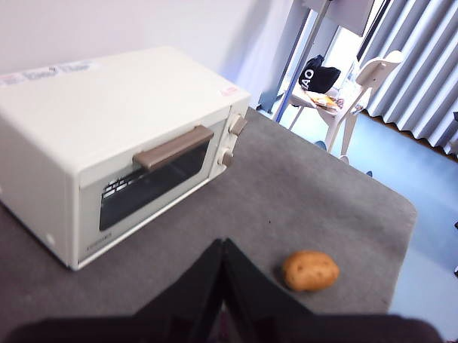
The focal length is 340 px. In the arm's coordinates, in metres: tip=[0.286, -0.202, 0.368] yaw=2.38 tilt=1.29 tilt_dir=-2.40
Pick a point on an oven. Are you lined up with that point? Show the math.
Oven: pixel (104, 144)
Where the gripper would land if lowered vertically: below the image
Gap right in the image ≈ -0.108 m
Gap up in the image ≈ 0.259 m
Image right, in the arm's axes = (cos(yaw), sin(yaw)) = (cos(2.38), sin(2.38)) = (-0.724, 0.690)
Image up, in the arm's axes = (-sin(yaw), cos(yaw)) = (-0.690, -0.724)
Move = gap right · image right + gap up · image up = -0.108 · (-0.724, 0.690) + 0.259 · (-0.690, -0.724) = (-0.101, -0.262) m
Target = tip + move = (0.286, -0.202) + (-0.101, -0.262) = (0.185, -0.464) m
Length of the move = √((-0.101)² + (-0.262)²) = 0.281 m
Lined up (within 0.02 m)? 0.281 ≥ 0.02, so no
